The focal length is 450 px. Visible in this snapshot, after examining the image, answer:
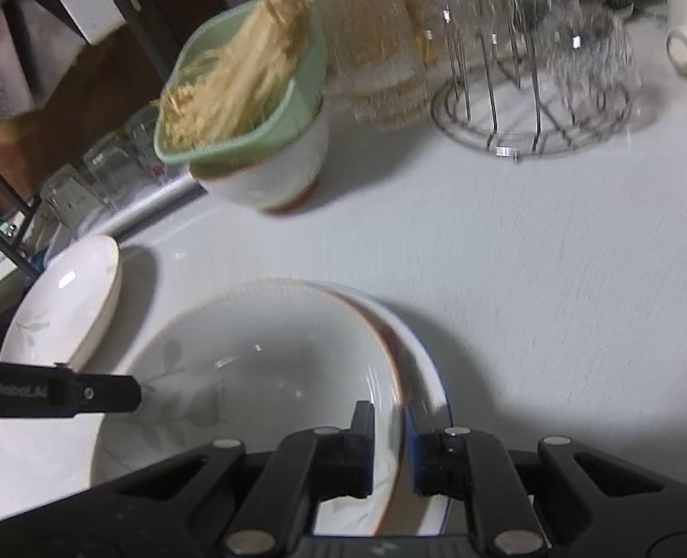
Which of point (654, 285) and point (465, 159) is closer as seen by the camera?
point (654, 285)

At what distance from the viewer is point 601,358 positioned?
19.4cm

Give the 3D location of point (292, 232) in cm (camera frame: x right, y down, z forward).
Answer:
(-3.9, -3.5, 34.6)

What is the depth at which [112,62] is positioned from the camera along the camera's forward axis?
1.323 feet

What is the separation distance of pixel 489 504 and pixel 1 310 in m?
0.71

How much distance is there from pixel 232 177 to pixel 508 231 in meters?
0.19

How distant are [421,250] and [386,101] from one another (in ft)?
0.52

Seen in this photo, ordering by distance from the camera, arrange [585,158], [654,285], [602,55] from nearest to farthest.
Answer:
1. [654,285]
2. [602,55]
3. [585,158]

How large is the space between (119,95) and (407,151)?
32.2 centimetres

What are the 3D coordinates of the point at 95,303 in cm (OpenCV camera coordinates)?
(-24.7, 2.2, 40.5)

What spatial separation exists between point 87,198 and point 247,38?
1.094ft

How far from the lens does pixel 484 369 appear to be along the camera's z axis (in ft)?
0.71

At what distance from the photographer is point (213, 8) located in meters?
0.39

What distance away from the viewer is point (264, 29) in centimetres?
25.0

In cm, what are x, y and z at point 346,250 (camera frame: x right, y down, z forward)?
(0.2, -2.0, 31.0)

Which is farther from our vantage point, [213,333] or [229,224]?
[229,224]

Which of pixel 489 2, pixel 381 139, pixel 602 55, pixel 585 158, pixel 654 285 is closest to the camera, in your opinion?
pixel 654 285

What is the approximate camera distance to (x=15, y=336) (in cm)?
39.4

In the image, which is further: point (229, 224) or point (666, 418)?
point (229, 224)

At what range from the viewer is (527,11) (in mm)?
242

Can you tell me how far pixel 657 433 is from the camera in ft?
0.53

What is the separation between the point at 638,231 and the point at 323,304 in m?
0.19

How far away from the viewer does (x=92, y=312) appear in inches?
15.68
